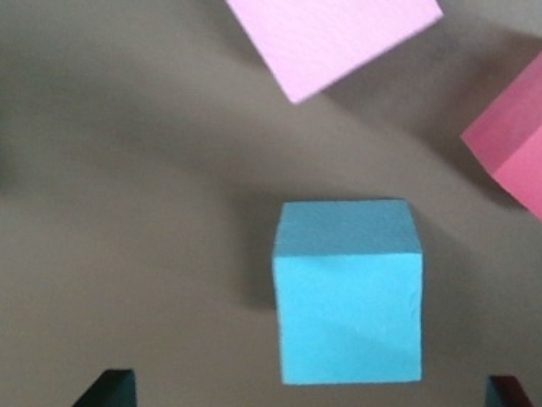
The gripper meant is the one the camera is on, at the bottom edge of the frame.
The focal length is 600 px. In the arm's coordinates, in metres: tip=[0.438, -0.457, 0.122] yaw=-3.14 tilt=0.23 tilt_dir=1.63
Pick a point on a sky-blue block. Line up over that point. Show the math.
Sky-blue block: at (346, 257)
Going straight down, the gripper lands at: (319, 281)
Gap right in the picture ≈ 0.011 m
Gap up in the picture ≈ 0.010 m
Picture right, in the arm's axes = (cos(yaw), sin(yaw)) = (cos(-3.14), sin(-3.14)) = (-1.000, -0.002)
Picture up, in the arm's axes = (-sin(yaw), cos(yaw)) = (0.002, -1.000)
Move = gap right × picture right + gap up × picture up = 0.011 × (-1.000, -0.002) + 0.010 × (0.002, -1.000) = (-0.011, -0.010) m
Goal = tip + move = (0.438, -0.457) + (-0.011, -0.010) = (0.427, -0.467) m
Distance to move = √((-0.011)² + (-0.010)²) = 0.015 m
Lined up before the move (within 0.02 m)? 0.015 < 0.02, so yes
